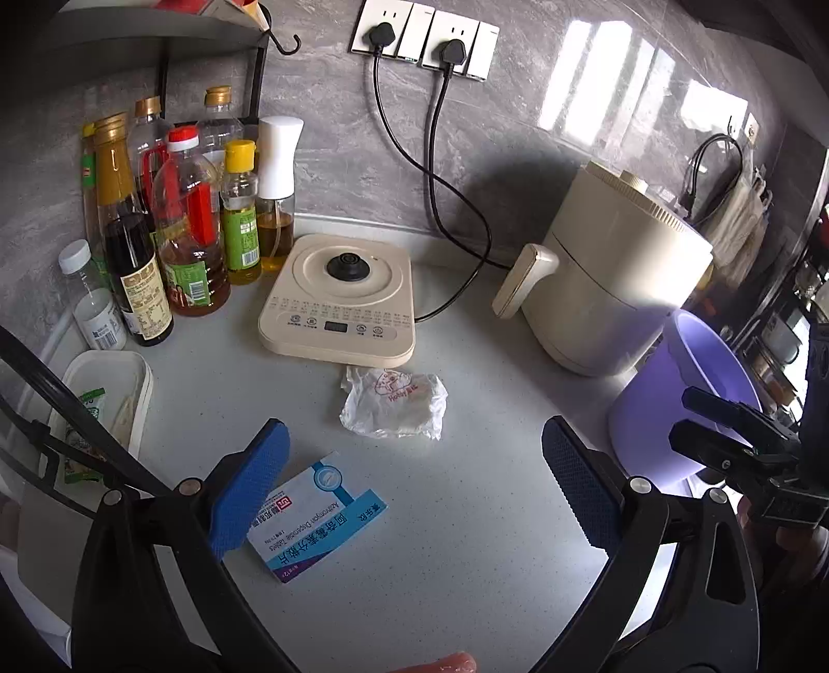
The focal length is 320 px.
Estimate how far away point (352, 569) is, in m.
0.192
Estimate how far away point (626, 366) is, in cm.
39.7
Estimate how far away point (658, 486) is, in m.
0.274
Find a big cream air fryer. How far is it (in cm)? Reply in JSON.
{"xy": [617, 260], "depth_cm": 30.0}
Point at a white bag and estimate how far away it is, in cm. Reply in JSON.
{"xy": [387, 403], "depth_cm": 29.9}
